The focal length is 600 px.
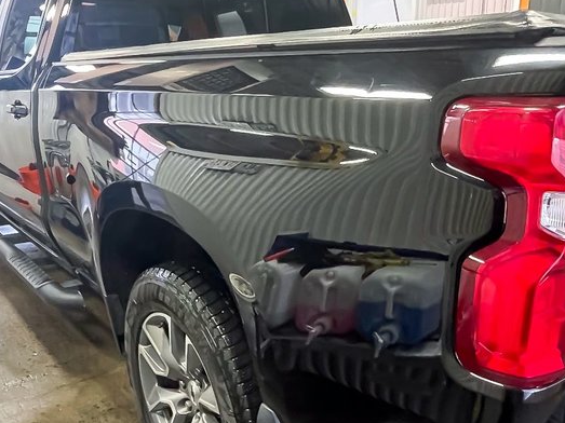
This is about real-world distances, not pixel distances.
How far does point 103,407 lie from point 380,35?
204 centimetres

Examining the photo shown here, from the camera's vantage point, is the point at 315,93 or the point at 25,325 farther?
the point at 25,325

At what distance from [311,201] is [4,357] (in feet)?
8.06

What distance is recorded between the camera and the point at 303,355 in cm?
117

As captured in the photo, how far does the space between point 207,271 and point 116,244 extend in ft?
1.84

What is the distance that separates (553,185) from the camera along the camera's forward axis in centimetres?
79

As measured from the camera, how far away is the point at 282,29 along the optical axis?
313cm

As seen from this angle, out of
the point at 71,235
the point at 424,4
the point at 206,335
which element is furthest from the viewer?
the point at 424,4

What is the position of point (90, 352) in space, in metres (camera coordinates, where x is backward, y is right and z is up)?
(-3.03, -0.93, -0.70)

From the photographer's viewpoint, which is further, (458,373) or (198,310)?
(198,310)

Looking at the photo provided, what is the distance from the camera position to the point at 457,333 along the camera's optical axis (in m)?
0.89

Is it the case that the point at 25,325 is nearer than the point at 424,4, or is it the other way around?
the point at 25,325

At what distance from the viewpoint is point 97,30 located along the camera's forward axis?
8.58ft

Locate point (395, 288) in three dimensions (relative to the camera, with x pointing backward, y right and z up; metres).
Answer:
(-0.97, 0.19, -0.13)

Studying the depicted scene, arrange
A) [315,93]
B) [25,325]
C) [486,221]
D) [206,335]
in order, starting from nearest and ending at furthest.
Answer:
1. [486,221]
2. [315,93]
3. [206,335]
4. [25,325]

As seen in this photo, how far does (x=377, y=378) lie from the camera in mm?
1019

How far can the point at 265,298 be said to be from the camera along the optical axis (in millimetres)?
1242

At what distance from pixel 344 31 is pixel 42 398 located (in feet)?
6.92

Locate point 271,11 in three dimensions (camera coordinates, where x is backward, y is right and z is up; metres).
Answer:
(-3.09, -0.04, 0.99)

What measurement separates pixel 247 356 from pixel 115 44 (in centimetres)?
172

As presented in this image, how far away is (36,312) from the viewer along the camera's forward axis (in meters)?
3.60

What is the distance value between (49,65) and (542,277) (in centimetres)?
219

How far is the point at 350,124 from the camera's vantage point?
41.0 inches
